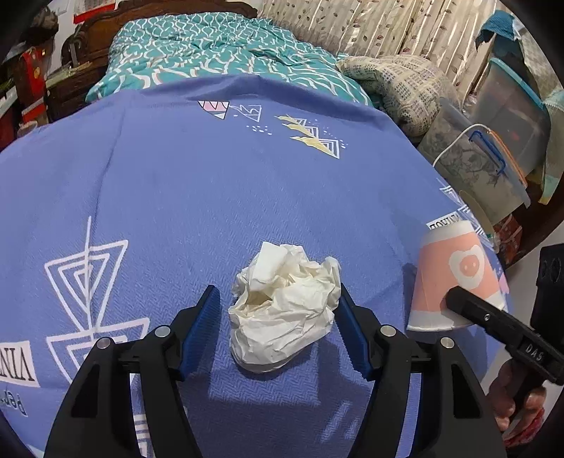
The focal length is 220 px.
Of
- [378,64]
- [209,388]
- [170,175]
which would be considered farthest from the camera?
[378,64]

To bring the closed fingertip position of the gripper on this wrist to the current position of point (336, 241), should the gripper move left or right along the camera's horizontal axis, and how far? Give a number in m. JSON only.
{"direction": "right", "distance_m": 0.055}

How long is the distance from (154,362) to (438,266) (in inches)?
7.67

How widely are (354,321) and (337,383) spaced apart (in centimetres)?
7.1

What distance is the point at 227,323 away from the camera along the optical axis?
0.416 feet

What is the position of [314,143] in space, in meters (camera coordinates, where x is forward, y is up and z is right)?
(0.300, 0.140, 0.056)

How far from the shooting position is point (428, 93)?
1.648 ft

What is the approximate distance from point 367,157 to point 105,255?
0.374 metres

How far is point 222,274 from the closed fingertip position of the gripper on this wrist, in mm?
41

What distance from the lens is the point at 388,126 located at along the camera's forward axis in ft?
1.558

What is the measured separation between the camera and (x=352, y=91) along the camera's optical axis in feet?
1.946

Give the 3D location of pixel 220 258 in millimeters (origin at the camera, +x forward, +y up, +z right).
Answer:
(152, -16, -40)

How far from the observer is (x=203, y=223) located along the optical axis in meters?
0.166

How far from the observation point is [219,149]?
0.761 feet

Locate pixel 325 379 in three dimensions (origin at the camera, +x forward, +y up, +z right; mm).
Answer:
(118, -95, 33)

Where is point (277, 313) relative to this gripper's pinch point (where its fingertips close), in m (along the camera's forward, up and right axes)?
(-0.039, 0.001, 0.001)

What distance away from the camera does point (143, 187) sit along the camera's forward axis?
0.171m

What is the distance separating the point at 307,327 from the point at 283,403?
0.063 m

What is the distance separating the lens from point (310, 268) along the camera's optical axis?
0.354 feet

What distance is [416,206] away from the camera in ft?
0.901

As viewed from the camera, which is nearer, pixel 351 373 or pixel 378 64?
pixel 351 373

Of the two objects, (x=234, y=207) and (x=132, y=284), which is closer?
(x=132, y=284)

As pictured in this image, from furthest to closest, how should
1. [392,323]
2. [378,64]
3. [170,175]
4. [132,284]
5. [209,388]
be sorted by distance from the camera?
[378,64]
[170,175]
[392,323]
[132,284]
[209,388]

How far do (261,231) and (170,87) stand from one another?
14.67 inches

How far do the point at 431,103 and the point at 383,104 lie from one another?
20.4 centimetres

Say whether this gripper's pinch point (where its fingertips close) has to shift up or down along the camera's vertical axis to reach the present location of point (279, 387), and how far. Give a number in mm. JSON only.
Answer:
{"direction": "down", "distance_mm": 58}

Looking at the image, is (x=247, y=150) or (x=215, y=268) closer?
(x=215, y=268)
